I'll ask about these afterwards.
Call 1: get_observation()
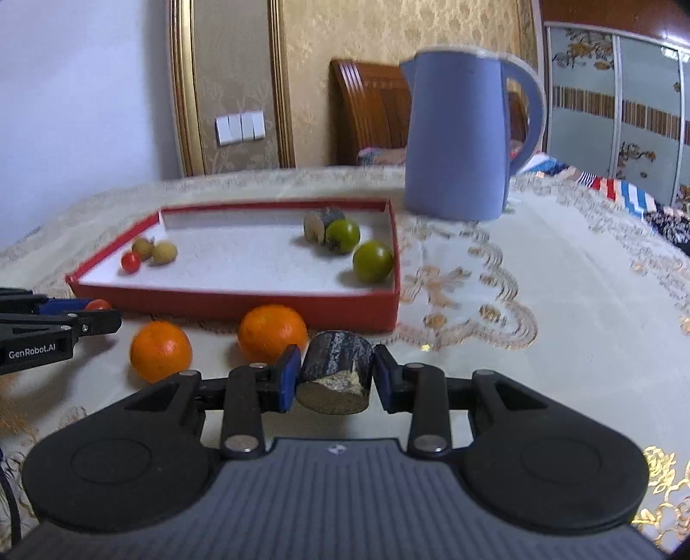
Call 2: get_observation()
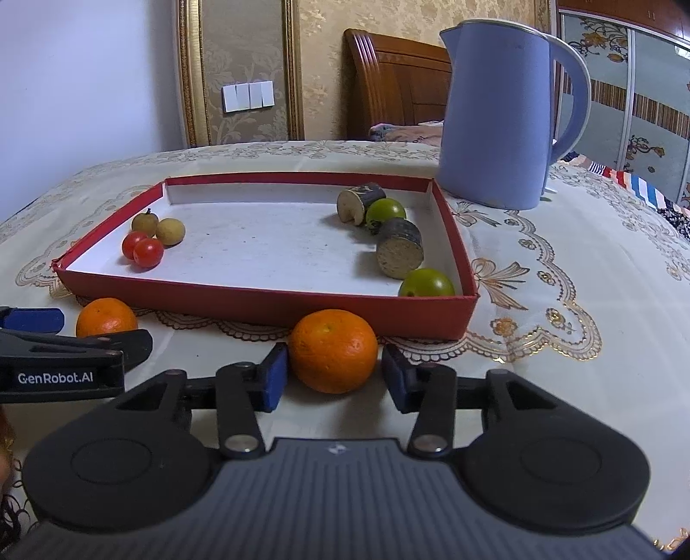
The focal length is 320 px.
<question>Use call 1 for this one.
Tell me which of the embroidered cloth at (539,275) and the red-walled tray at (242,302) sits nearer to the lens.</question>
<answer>The red-walled tray is the nearer one.</answer>
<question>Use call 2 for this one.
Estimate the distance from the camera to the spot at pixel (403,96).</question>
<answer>Estimated at 117.2 cm.</answer>
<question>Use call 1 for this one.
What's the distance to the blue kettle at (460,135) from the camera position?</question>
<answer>Looks like 35.2 cm.</answer>
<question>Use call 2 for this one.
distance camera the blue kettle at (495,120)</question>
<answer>Close to 30.3 cm.</answer>
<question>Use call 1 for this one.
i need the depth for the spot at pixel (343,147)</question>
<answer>Its depth is about 126.3 cm.</answer>
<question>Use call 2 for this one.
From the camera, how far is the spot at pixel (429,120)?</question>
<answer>That's 129.1 cm.</answer>
